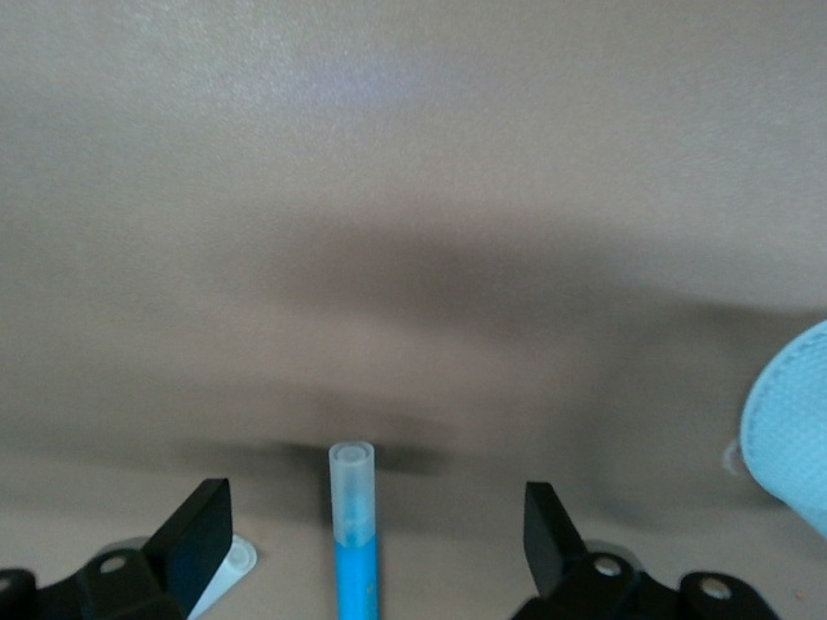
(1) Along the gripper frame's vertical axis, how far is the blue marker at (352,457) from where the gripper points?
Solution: up by 0.007 m
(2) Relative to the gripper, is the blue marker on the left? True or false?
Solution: true
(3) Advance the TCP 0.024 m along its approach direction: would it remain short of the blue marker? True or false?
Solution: false
